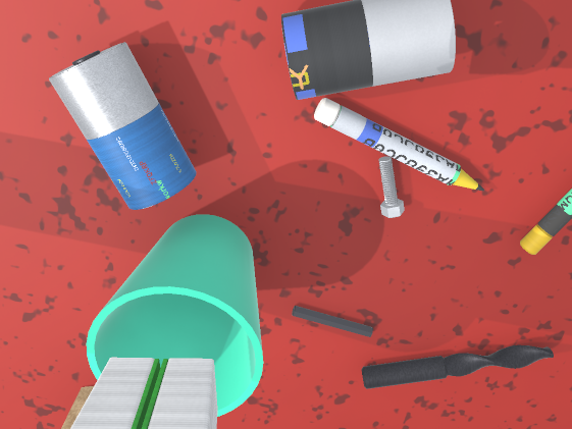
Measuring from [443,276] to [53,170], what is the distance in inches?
7.79

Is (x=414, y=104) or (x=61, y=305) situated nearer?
(x=414, y=104)

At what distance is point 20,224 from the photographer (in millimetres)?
269

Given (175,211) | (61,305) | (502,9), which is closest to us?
(502,9)

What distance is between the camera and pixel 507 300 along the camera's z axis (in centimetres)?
28.2

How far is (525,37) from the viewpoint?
22.1 cm

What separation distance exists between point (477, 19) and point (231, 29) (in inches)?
3.97

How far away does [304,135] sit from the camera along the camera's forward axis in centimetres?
24.3

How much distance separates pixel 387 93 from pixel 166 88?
0.096 m

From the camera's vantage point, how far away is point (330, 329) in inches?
11.56

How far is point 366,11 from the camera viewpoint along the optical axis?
193 mm

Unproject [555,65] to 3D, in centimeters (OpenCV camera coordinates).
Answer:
(11.4, -6.3, 22.6)

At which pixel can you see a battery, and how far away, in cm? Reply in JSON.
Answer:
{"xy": [370, 41], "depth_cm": 19.2}

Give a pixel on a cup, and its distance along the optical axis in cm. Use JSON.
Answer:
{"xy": [187, 322], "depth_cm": 26.2}

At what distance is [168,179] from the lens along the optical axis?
22.3cm

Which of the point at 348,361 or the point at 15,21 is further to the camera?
the point at 348,361

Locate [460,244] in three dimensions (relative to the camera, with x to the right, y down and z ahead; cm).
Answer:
(8.7, 1.5, 26.7)

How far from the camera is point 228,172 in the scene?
25.3 cm

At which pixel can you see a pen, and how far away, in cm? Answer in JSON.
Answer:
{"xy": [393, 144], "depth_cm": 23.3}

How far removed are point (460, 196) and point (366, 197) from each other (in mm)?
45

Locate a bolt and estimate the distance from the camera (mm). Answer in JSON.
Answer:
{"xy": [390, 191], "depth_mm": 247}
